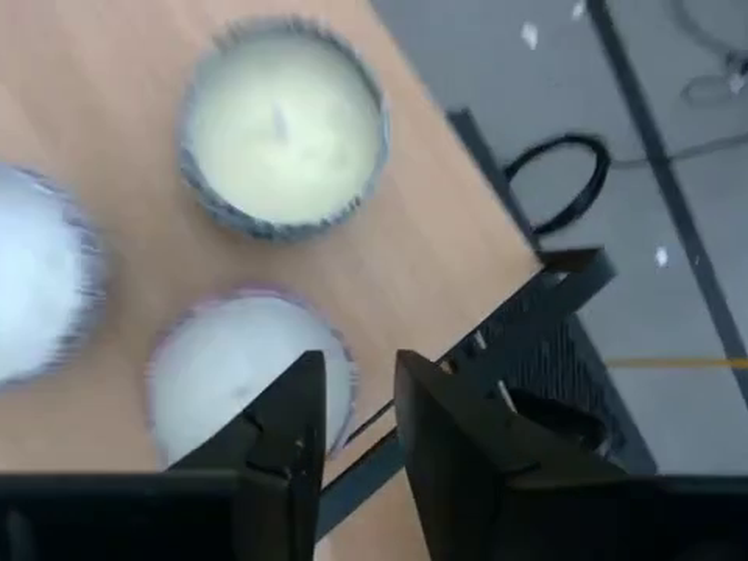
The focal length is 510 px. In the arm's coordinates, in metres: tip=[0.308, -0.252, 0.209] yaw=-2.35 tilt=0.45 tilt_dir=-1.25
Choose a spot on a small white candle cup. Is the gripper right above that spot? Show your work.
Small white candle cup: pixel (282, 133)
Going straight down, the gripper lands at: (297, 344)
Error right in the picture ≈ -0.012 m
Error up in the picture ≈ 0.060 m
Picture right, in the arm's axes = (cos(yaw), sin(yaw)) = (cos(-2.35), sin(-2.35)) = (-0.703, -0.711)
Picture up, in the arm's axes = (-sin(yaw), cos(yaw)) = (0.711, -0.703)
Move = error right * picture right + error up * picture up = -0.012 * (-0.703, -0.711) + 0.060 * (0.711, -0.703) = (0.051, -0.034) m
Target = tip + move = (0.308, -0.252) + (0.051, -0.034) = (0.359, -0.286) m
Length of the move = sqrt(0.051^2 + (-0.034)^2) = 0.061 m
Lined up (within 0.02 m)? 0.061 >= 0.02, so no
